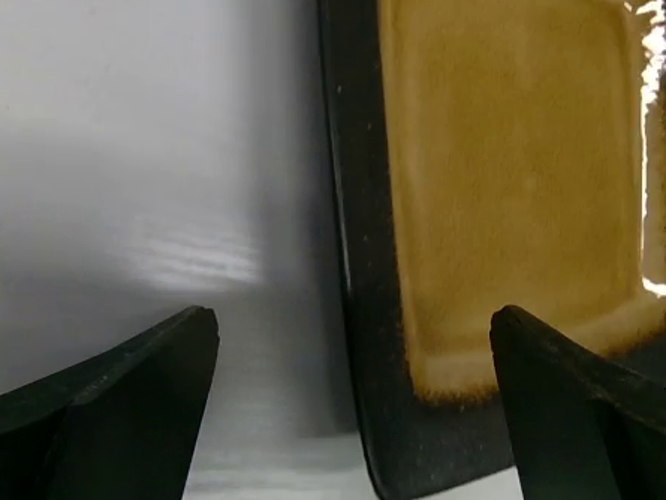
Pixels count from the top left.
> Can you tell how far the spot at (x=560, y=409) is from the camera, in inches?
3.7
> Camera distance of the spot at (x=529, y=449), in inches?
4.5
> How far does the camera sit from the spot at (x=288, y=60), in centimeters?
16.4
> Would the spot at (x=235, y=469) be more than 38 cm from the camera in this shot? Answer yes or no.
no
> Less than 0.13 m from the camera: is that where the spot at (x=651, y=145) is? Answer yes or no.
no
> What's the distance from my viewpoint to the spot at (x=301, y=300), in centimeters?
16.7
